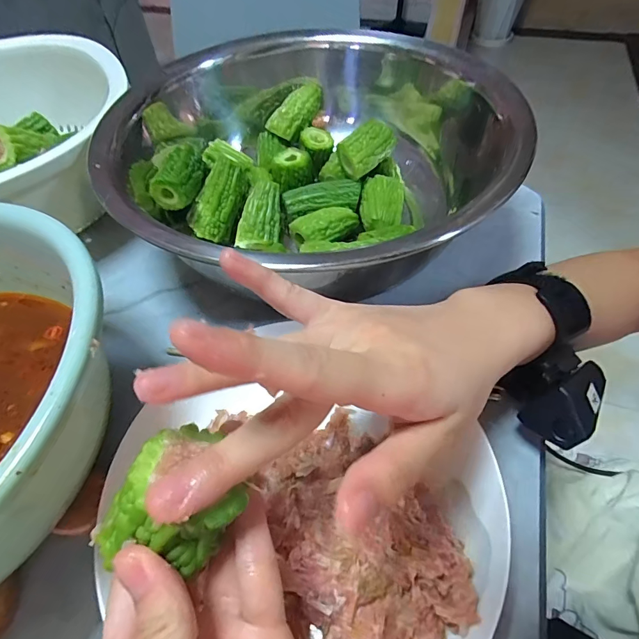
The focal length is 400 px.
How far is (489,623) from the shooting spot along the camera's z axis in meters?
0.176

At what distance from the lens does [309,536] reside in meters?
0.190

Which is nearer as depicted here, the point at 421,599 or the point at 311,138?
the point at 421,599

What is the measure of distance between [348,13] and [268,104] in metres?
0.874

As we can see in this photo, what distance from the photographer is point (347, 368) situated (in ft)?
0.432

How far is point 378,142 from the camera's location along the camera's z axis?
35.1 cm

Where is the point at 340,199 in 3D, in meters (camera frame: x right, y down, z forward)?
(0.019, -0.109, 0.363)

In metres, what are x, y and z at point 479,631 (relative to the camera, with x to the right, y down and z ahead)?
(0.068, 0.134, 0.175)

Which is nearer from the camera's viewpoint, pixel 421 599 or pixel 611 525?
pixel 421 599

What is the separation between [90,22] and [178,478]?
2.077 metres

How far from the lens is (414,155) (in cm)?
39.1

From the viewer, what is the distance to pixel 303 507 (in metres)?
0.212

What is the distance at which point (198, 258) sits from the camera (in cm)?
21.6

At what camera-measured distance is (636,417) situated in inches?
41.67

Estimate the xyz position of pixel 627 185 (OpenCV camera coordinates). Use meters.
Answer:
(1.175, -0.512, 1.553)

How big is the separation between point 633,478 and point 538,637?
10.36 inches

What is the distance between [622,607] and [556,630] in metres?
0.053

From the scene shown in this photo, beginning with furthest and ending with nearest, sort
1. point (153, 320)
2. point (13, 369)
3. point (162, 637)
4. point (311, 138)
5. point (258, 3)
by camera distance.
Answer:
point (258, 3) > point (311, 138) > point (153, 320) > point (13, 369) > point (162, 637)

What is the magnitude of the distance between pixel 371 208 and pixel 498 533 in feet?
0.838

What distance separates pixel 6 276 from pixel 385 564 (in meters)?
0.300

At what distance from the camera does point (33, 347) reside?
259 mm

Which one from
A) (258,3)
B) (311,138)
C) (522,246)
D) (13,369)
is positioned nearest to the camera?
(13,369)
